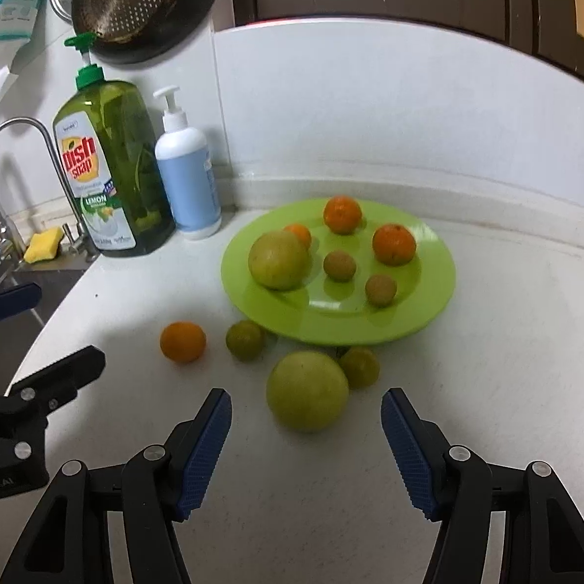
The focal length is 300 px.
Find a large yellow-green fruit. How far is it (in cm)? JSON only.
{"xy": [306, 387], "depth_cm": 16.1}
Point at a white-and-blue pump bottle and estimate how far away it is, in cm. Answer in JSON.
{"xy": [180, 149], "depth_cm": 26.0}
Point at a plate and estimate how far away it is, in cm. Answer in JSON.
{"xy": [325, 311], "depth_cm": 24.5}
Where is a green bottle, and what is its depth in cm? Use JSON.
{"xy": [103, 130], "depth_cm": 21.4}
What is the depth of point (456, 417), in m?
0.180
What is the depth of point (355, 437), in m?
0.178
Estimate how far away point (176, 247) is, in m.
0.339
